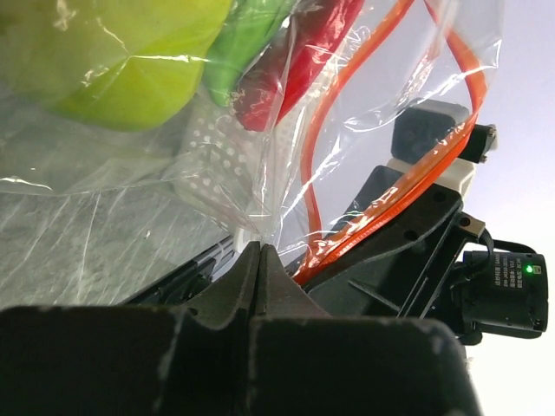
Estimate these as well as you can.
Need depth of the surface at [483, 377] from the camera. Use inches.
29.8
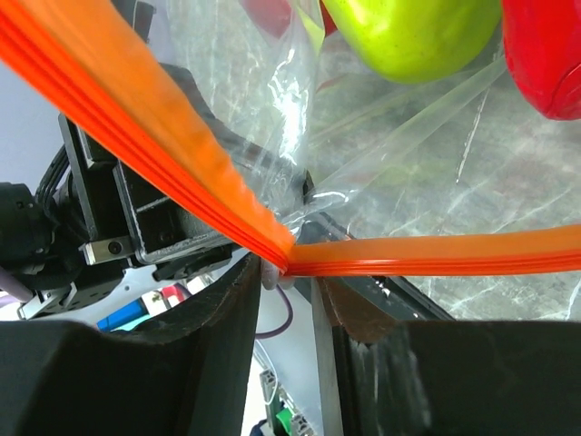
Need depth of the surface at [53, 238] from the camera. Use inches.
8.7
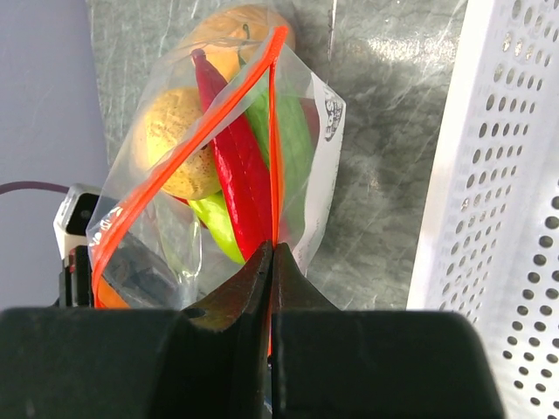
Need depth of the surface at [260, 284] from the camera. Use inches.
3.8
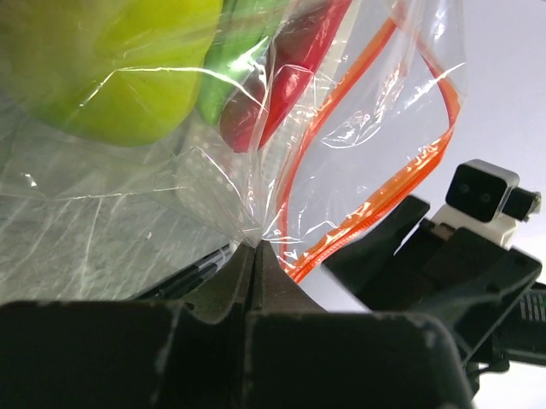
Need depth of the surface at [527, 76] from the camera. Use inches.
26.7
